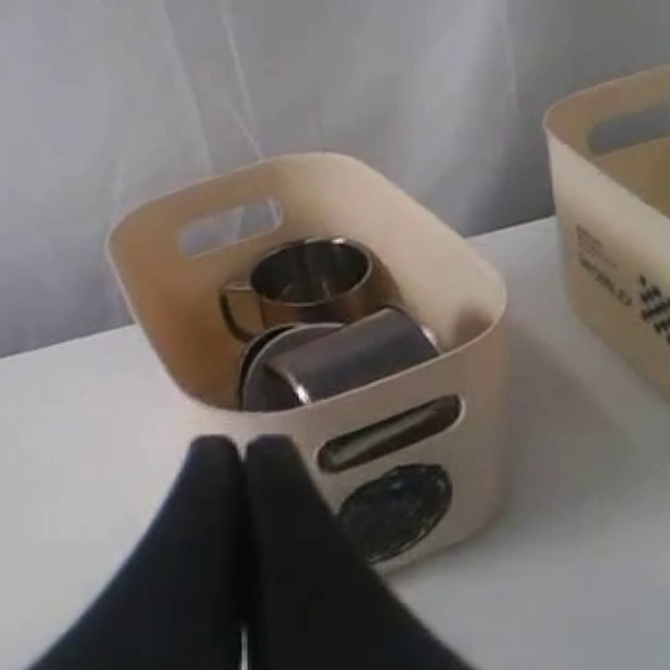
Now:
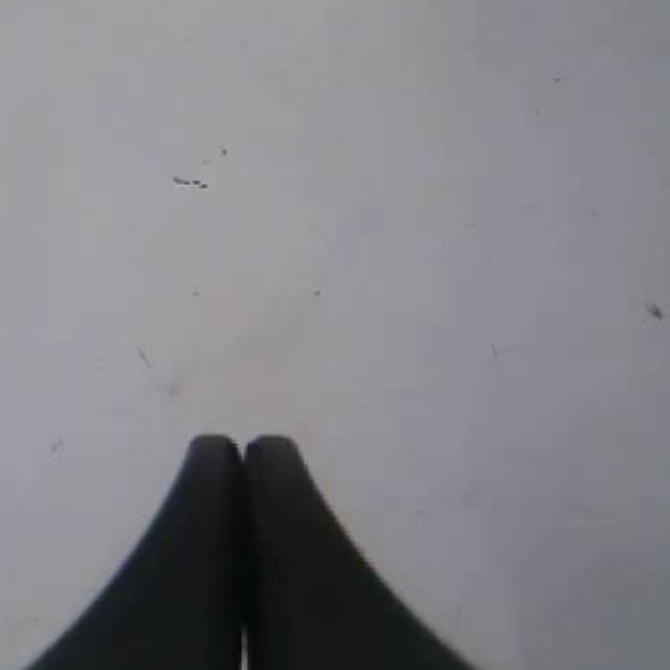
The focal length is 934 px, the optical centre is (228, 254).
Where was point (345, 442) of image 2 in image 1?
out of view
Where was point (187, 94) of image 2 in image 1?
out of view
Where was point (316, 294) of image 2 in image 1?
out of view
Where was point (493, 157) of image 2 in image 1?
out of view
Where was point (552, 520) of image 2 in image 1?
out of view
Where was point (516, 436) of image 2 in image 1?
out of view
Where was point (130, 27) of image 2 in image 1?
out of view
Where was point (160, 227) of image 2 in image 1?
out of view
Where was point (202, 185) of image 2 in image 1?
out of view
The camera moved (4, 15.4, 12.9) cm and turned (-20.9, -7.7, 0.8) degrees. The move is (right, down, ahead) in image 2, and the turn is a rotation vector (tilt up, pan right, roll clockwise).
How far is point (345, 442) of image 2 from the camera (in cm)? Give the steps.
In image 1: out of view, so can't triangulate
Depth by eye: about 23.2 cm
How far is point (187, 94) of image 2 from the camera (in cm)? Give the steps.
In image 1: out of view, so can't triangulate
Depth by eye: about 34.2 cm
